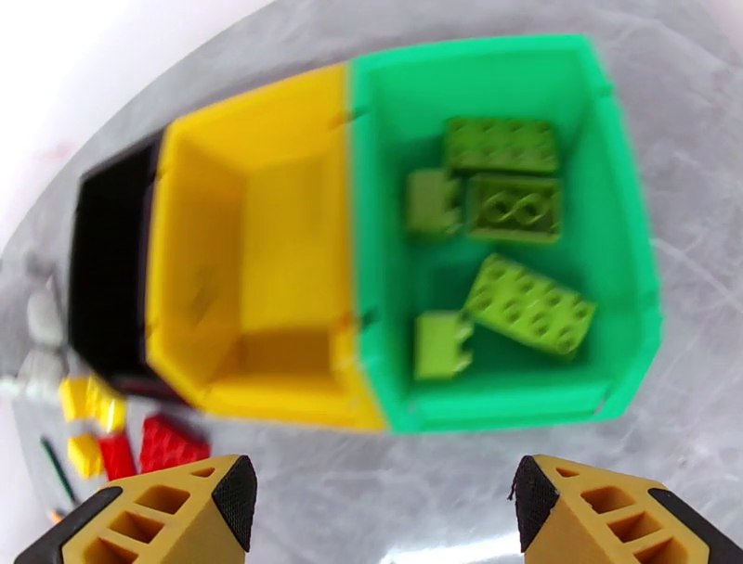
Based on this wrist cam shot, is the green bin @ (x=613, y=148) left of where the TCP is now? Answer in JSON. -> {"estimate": false}
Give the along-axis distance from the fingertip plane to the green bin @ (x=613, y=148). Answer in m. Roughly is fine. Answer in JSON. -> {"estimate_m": 0.08}
